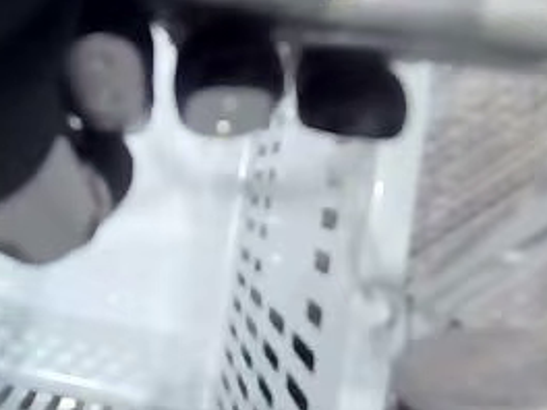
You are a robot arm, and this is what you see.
- the spot at (114, 303) camera depth (cm): 37.1
- the spot at (512, 50) camera depth (cm): 9.9
- the spot at (15, 332) camera depth (cm): 36.1
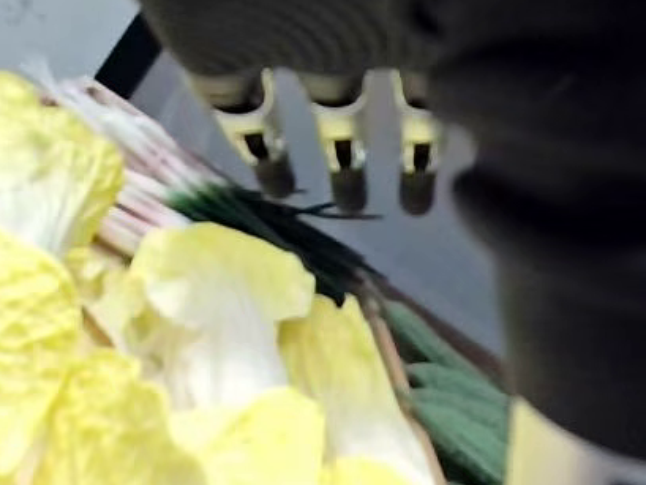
- the spot at (419, 19) camera depth (cm): 7.5
- the spot at (574, 392) camera depth (cm): 7.8
- the spot at (569, 359) camera depth (cm): 7.6
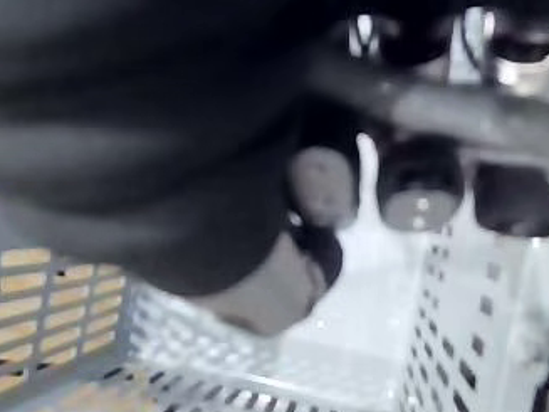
- the spot at (511, 212) camera depth (cm): 10.1
- the spot at (289, 375) camera depth (cm): 39.8
- the spot at (277, 316) camera depth (cm): 10.4
